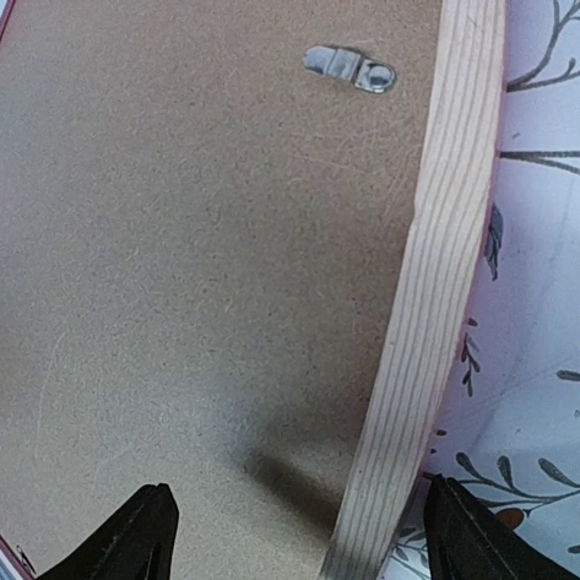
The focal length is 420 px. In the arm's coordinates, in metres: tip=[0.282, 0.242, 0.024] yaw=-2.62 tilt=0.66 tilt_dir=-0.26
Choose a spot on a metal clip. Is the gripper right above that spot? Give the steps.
Metal clip: at (370, 76)
Where the gripper would land: (321, 486)
Error right in the image ≈ 0.017 m
Error up in the image ≈ 0.108 m
Image right, in the arm's axes = (cos(yaw), sin(yaw)) = (cos(-2.62), sin(-2.62)) = (-0.867, -0.498)
Image up, in the arm's axes = (-sin(yaw), cos(yaw)) = (0.498, -0.867)
Move = error right · image right + error up · image up = 0.017 · (-0.867, -0.498) + 0.108 · (0.498, -0.867) = (0.039, -0.102) m
Target = tip + move = (0.282, 0.242) + (0.039, -0.102) = (0.321, 0.140) m
Distance to move = √(0.039² + (-0.102)²) = 0.109 m
Lined up (within 0.02 m)? 0.109 ≥ 0.02, so no
